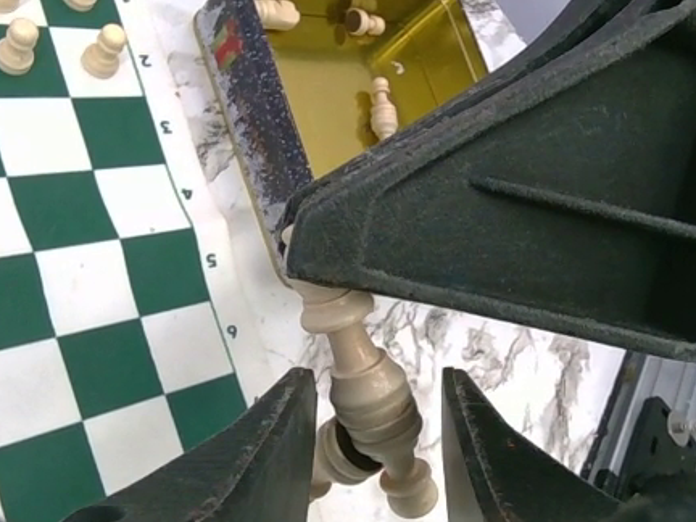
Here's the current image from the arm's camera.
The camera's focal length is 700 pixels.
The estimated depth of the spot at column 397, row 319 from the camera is 41.9 centimeters.
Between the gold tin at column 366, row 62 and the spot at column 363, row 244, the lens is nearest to the spot at column 363, row 244.
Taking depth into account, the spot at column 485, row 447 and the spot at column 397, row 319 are 32.4 centimeters apart.
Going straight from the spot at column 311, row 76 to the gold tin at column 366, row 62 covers 5.4 centimeters.
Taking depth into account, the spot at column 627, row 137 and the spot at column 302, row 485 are 8.8 centimeters apart.
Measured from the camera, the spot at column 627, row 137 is 13.1 centimeters away.
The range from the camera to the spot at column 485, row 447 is 9.5 centimeters.
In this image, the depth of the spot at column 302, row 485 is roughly 11.7 centimeters.
